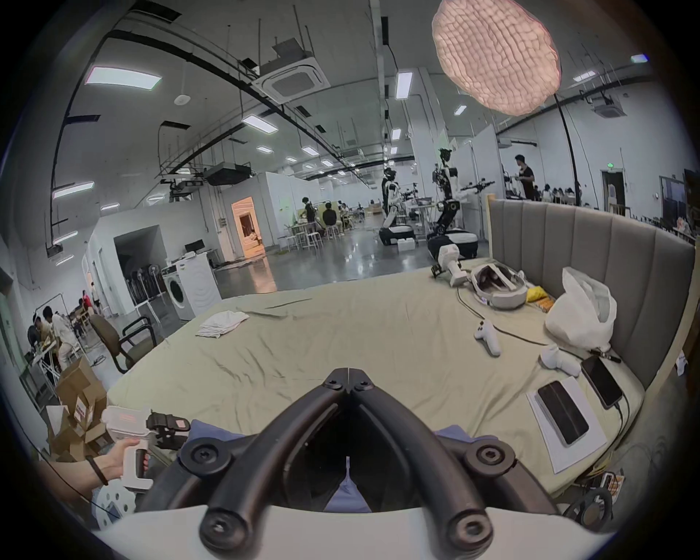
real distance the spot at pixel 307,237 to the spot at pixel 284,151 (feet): 13
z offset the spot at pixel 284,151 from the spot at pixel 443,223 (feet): 14
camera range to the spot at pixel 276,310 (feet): 3
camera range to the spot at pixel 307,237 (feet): 20
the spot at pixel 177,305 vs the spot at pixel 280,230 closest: spot at pixel 177,305
